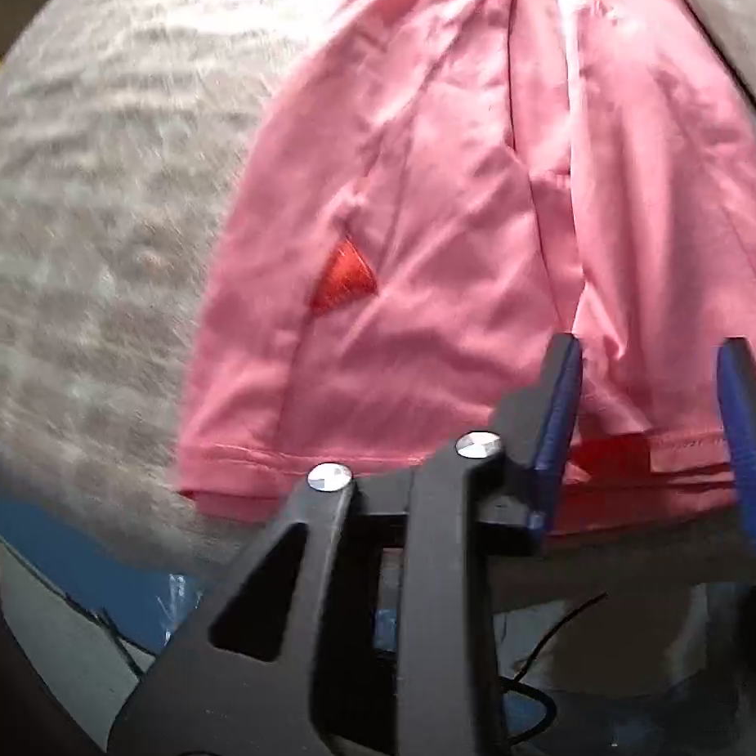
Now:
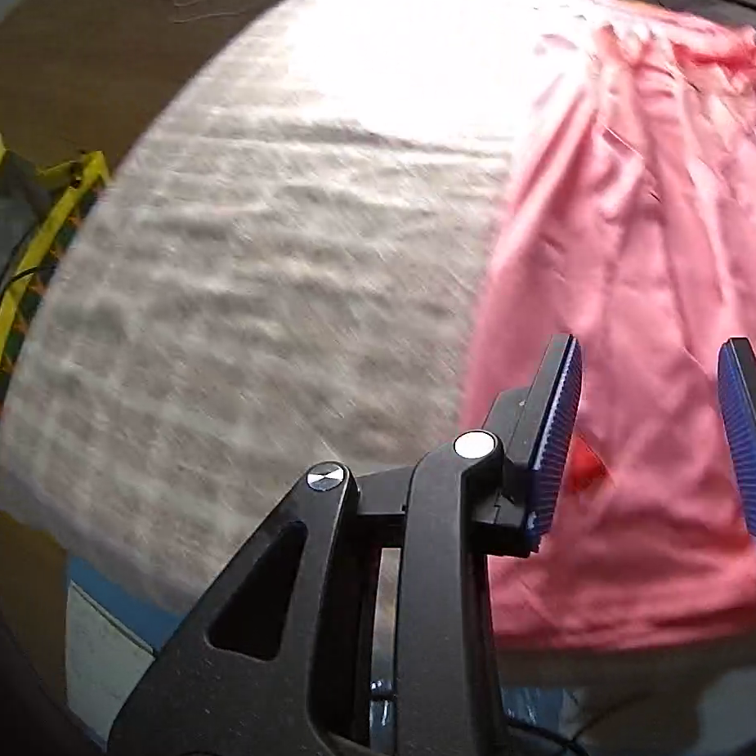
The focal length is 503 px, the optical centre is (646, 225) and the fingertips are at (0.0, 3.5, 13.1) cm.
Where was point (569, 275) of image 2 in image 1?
[381, 73]
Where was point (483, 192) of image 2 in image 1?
[319, 11]
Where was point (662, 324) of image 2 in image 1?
[482, 120]
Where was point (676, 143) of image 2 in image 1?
out of view
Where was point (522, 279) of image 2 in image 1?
[321, 70]
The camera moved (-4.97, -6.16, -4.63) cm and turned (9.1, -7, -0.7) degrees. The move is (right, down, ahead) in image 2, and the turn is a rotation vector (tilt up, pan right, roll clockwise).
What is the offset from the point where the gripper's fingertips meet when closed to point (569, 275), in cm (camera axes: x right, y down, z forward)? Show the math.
Same point in image 1: (381, 73)
Lens distortion: too large to triangulate
Depth ≈ 25.5 cm
Right of the camera = (x - centre x) × depth / focal length = (569 - 646) × 25.5 / 503 = -3.9 cm
Down from the camera = (y - centre y) × depth / focal length = (275 - 225) × 25.5 / 503 = 2.5 cm
From the fingertips = (right, down, depth) - fingertips = (-3.9, 2.5, 25.5) - (0.0, 3.5, 13.1) = (-3.9, -1.0, 12.4) cm
Between the fingers? no
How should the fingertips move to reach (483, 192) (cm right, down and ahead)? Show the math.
Same point in image 1: (319, 11)
Lens distortion: too large to triangulate
Depth ≈ 29.4 cm
Right of the camera ≈ -9.9 cm
Down from the camera ≈ -2.0 cm
From the fingertips = (right, down, depth) - fingertips = (-9.9, -2.0, 29.4) - (0.0, 3.5, 13.1) = (-9.9, -5.5, 16.3) cm
Between the fingers? no
